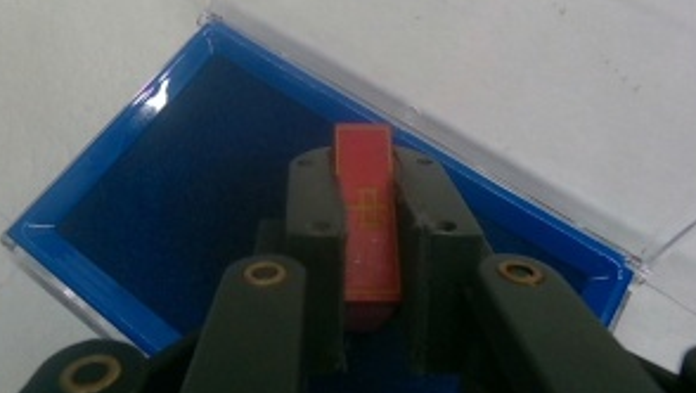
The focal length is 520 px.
### Could you estimate how far the red card @ column 365, row 211 is from the camera? Round it. Tell me briefly.
About 9cm.

### Checking: how far is the red card @ column 365, row 211 from the spot at pixel column 595, row 143? Round it. Tell me briefly.
Around 10cm, point to point.

### please estimate depth for the spot at pixel column 680, row 65
Round it. Tell me briefly.
About 17cm.

### Report the depth value at the spot at pixel column 372, row 84. Round it. Tell me briefly.
Maybe 16cm.

### Estimate the camera's range to the spot at pixel column 626, row 166. Round it. Tell me briefly.
Estimated at 16cm.

### Looking at this photo, what's the depth of the spot at pixel column 365, row 252? Round it. Tell me briefly.
9cm or so.

### So how far away from us is the spot at pixel column 124, row 204 in this picture? Round it. Tell me briefly.
13cm, roughly.

